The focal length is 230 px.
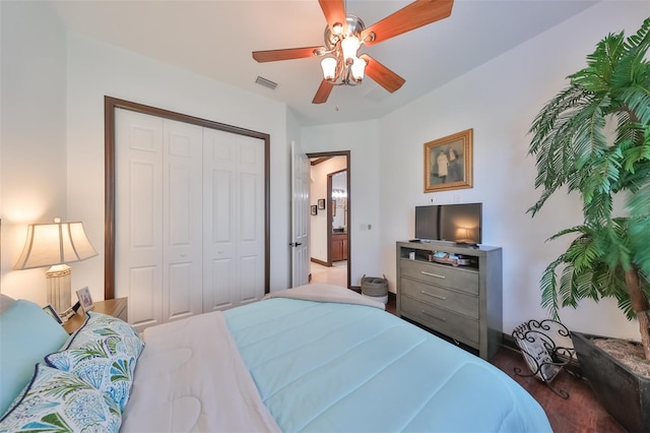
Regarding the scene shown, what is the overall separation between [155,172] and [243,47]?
1432 mm

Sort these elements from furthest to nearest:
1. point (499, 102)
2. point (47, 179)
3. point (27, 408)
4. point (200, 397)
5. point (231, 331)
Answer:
point (499, 102) → point (47, 179) → point (231, 331) → point (200, 397) → point (27, 408)

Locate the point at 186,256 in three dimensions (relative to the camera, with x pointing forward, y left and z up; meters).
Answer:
(2.40, 1.45, -0.42)

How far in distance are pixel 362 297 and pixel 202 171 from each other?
6.92 ft

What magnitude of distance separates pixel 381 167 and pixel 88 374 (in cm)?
335

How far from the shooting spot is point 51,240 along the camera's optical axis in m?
1.37

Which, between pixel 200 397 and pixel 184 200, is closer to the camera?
pixel 200 397

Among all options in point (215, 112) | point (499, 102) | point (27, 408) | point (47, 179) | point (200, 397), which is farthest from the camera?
point (215, 112)

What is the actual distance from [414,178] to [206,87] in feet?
8.66

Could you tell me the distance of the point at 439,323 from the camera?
224 cm

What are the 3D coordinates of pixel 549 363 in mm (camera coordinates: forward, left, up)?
(1679, -1649, -1076)

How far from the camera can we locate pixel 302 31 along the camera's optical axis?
5.93 ft

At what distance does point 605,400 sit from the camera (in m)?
1.36

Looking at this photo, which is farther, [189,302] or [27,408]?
[189,302]

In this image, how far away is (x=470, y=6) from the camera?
5.29ft

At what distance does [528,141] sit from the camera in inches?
77.7

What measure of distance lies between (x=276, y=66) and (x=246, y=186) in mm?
1325

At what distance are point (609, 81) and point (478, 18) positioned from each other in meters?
1.02

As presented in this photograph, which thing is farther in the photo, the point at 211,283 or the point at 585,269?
the point at 211,283

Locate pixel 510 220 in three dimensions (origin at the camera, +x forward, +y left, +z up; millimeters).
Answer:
(2094, -1695, -33)

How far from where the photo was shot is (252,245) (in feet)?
9.26

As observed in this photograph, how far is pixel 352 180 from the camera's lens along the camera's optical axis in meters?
3.56

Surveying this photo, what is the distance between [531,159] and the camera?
76.9 inches
